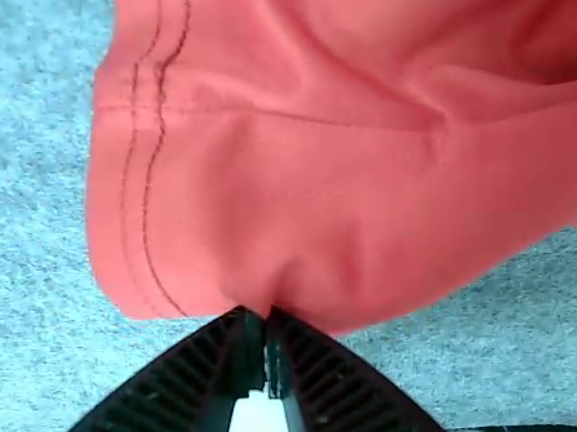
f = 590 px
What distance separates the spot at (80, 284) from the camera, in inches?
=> Approx. 8.6 inches
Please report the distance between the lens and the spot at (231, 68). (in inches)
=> Approx. 5.6 inches
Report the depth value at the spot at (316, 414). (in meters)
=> Approx. 0.096 meters
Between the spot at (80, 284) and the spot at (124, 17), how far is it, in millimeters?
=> Approx. 114 millimeters
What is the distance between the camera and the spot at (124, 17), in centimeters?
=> Approx. 13.8 centimeters
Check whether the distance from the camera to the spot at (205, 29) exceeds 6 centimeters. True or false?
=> True
